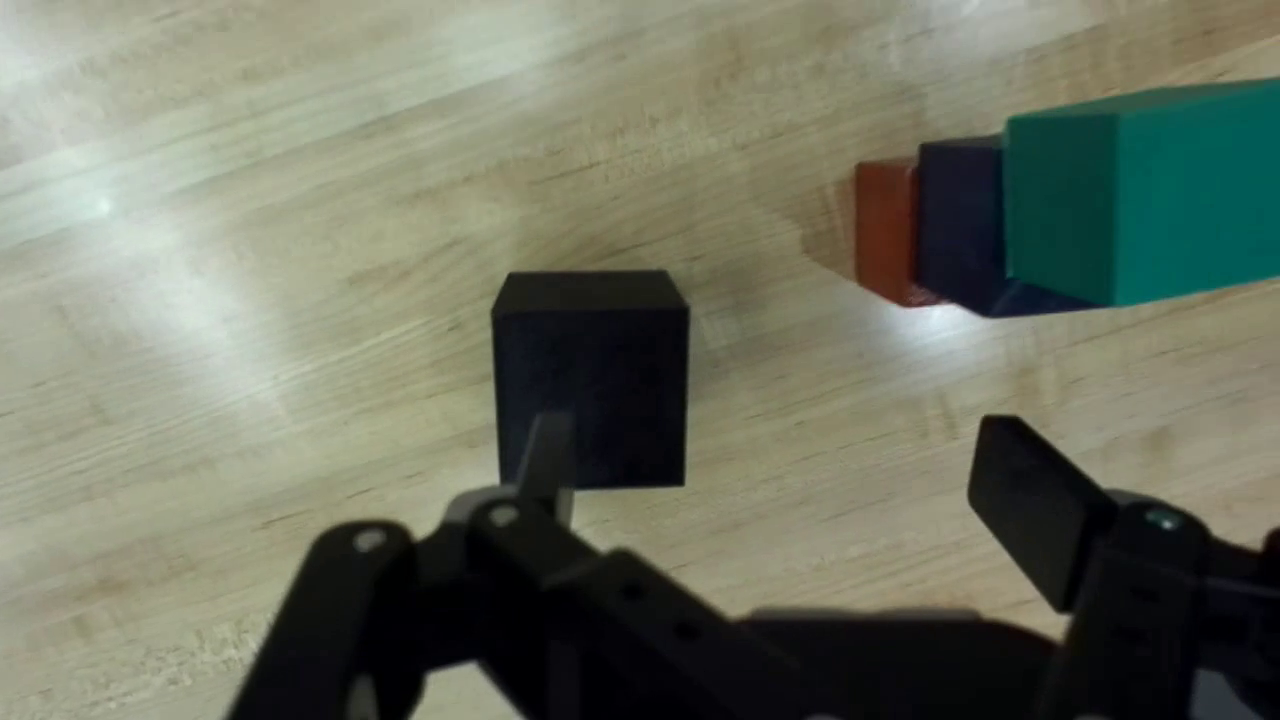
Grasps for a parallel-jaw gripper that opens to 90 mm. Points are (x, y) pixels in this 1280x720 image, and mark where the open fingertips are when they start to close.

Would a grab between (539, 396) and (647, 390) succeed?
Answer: No

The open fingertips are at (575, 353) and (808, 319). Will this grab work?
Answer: No

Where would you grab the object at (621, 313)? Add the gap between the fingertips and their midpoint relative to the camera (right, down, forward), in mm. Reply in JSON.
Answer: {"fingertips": [[478, 377], [706, 373]], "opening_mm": 86, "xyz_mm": [-18, 6, 278]}

